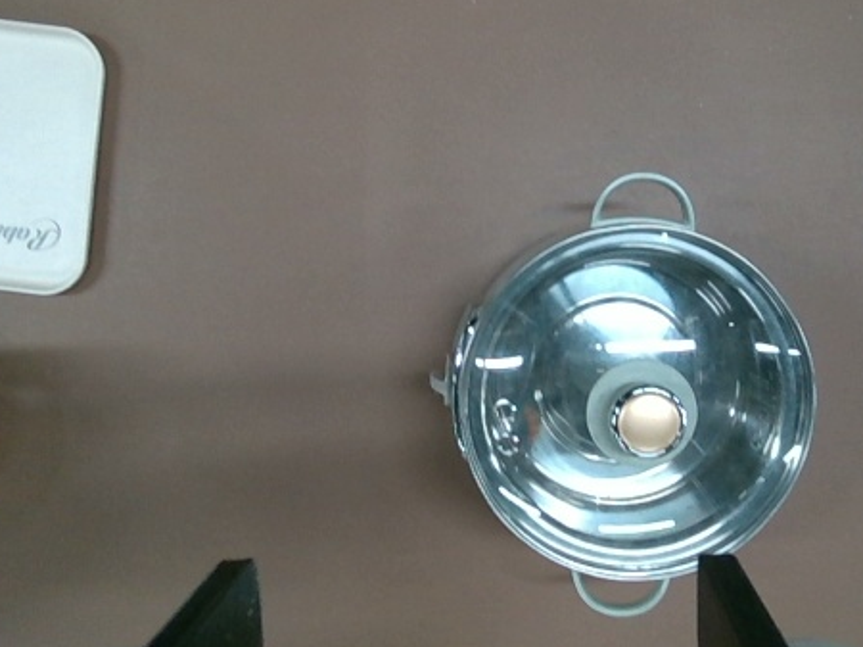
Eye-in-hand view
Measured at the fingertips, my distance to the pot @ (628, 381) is 12.2 inches.
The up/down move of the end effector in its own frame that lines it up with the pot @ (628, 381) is 1.0 inches down.
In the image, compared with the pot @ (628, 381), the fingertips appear lower.
